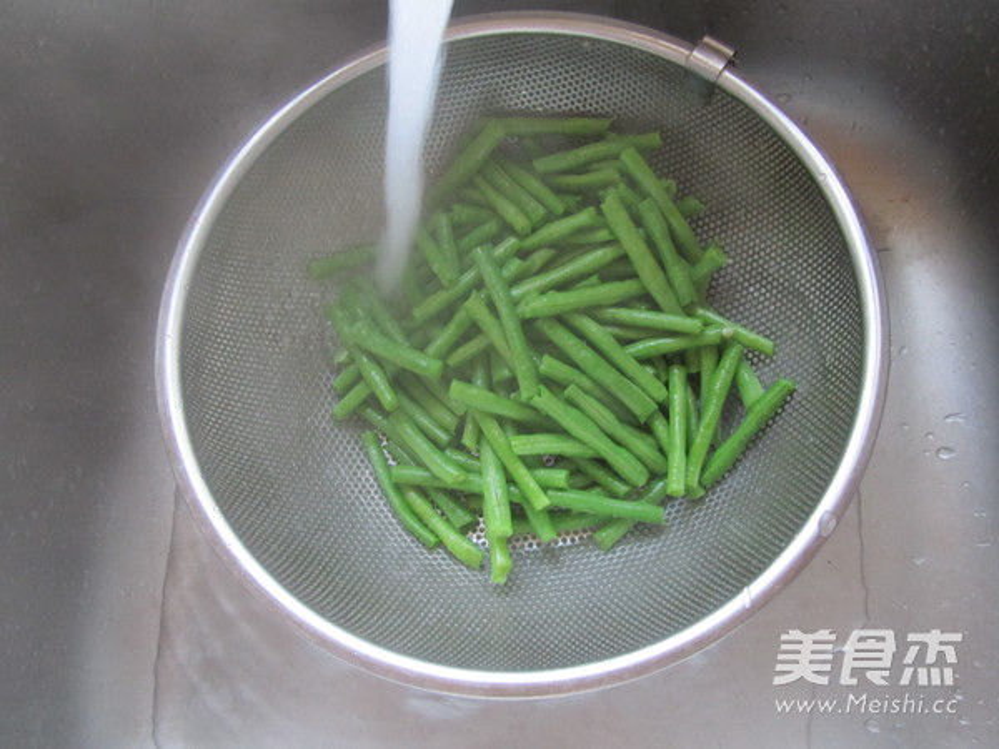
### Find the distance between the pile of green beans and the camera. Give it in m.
0.462 m

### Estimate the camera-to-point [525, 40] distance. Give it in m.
0.448 m

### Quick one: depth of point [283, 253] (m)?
0.460 m

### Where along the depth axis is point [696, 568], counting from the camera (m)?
0.432 m

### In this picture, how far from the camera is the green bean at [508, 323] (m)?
0.443 m

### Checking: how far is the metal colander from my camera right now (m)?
0.458 m

